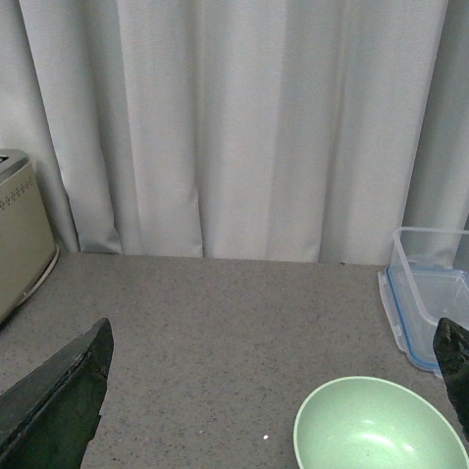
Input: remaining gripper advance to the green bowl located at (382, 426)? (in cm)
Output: approx. 15.4 cm
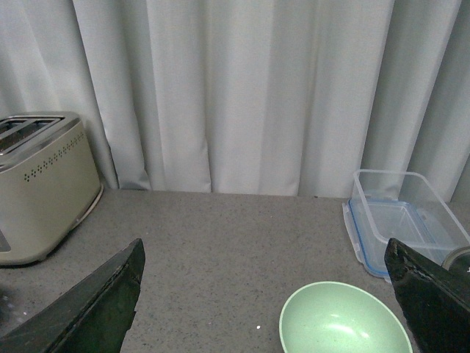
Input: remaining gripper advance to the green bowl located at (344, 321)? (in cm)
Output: approx. 15.2 cm
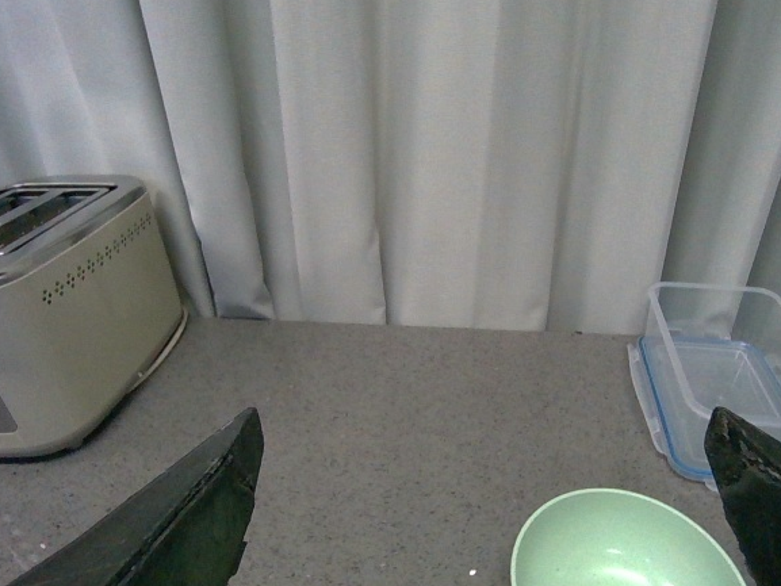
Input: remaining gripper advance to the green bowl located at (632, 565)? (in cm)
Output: approx. 15.0 cm
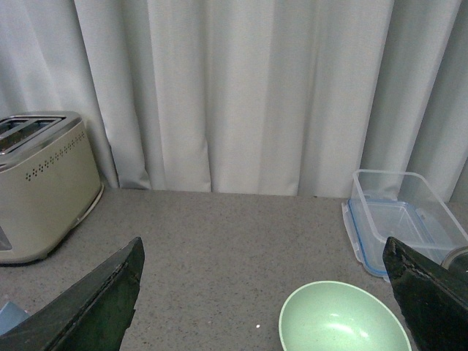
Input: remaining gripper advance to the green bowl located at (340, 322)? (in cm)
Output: approx. 15.1 cm
